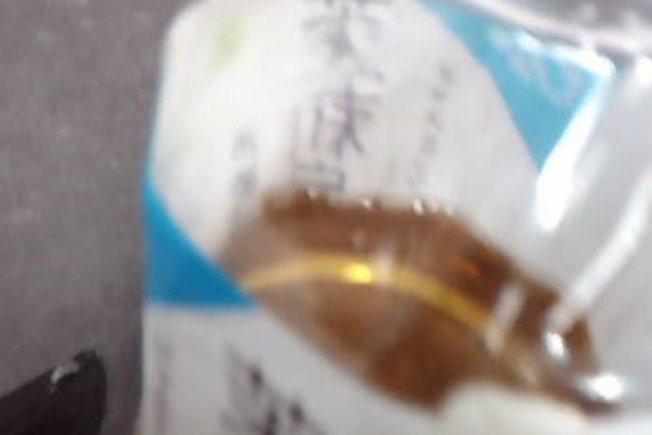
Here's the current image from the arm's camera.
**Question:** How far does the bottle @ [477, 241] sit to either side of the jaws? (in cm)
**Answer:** right: 1.7 cm

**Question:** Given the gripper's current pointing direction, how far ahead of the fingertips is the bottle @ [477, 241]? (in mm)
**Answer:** approx. 36 mm

